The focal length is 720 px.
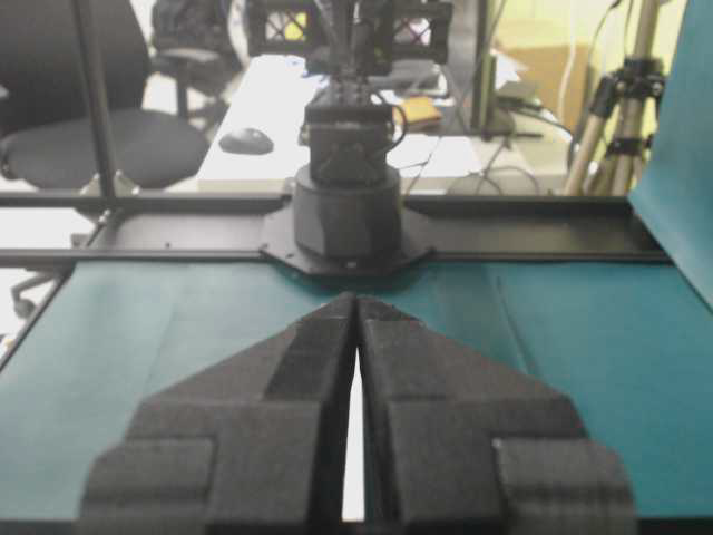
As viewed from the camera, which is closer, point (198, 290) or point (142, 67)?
point (198, 290)

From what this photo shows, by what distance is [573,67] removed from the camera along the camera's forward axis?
240.4cm

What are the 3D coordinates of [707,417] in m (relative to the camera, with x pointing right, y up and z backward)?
(0.243, -0.095, -0.494)

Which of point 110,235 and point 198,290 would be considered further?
point 110,235

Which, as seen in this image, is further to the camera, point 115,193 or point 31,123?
point 31,123

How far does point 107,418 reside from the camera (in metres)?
0.501

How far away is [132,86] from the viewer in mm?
1808

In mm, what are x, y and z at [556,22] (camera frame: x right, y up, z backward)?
(700, 874, -2479)

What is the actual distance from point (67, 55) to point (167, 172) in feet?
1.542

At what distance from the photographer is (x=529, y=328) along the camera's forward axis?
0.588m

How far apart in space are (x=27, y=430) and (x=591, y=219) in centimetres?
58.8

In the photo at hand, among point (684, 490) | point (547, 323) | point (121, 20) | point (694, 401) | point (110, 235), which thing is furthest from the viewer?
point (121, 20)

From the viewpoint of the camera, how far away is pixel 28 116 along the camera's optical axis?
171.9 cm

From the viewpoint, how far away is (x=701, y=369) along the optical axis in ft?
1.788

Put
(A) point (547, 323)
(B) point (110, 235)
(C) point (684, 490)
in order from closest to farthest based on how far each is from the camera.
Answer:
(C) point (684, 490) < (A) point (547, 323) < (B) point (110, 235)

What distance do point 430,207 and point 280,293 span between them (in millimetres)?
228

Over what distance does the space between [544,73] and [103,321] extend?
2189mm

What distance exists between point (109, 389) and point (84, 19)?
372mm

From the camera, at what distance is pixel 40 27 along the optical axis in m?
1.641

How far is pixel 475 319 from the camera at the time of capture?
59.4cm

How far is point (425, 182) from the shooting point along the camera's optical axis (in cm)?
110.6

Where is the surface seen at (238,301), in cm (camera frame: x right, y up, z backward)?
(-9.8, -2.0, -63.0)

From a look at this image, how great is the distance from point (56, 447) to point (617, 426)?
14.65 inches
